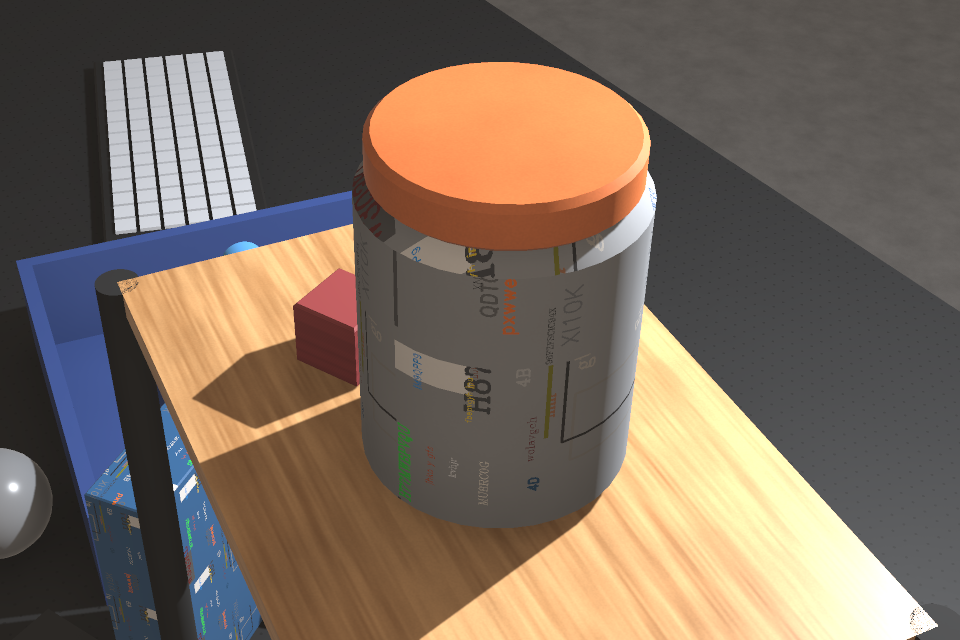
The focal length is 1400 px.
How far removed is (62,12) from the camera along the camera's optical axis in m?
1.42

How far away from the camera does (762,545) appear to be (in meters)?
0.43

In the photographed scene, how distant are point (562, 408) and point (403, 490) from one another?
63 millimetres

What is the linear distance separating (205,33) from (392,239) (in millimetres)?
1076

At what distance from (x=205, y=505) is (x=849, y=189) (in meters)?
2.16

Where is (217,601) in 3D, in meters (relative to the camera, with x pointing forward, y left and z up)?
(0.751, 0.141, -0.151)

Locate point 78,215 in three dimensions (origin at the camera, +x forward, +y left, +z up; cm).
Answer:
(114.0, 32.7, 8.5)

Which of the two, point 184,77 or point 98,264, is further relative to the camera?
point 184,77

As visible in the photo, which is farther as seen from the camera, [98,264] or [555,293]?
[98,264]

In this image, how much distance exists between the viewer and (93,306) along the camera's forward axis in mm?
1000

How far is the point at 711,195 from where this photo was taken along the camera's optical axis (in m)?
1.18

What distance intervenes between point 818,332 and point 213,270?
617 millimetres

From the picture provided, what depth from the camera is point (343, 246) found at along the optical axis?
1.814ft

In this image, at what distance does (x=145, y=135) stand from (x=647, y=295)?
0.46m

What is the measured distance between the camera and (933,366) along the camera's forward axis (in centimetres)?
101.4

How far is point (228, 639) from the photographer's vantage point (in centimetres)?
77.9

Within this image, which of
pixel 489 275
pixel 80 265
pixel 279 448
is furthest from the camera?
pixel 80 265

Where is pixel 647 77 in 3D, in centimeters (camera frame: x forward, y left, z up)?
(299.1, -35.8, 51.9)

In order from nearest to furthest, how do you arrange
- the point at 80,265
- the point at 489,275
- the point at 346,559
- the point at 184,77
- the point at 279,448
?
1. the point at 489,275
2. the point at 346,559
3. the point at 279,448
4. the point at 80,265
5. the point at 184,77

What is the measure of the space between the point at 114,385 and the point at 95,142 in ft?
2.37

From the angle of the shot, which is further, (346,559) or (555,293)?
(346,559)

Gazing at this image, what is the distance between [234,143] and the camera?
3.943 feet

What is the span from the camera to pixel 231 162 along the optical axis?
3.859 ft
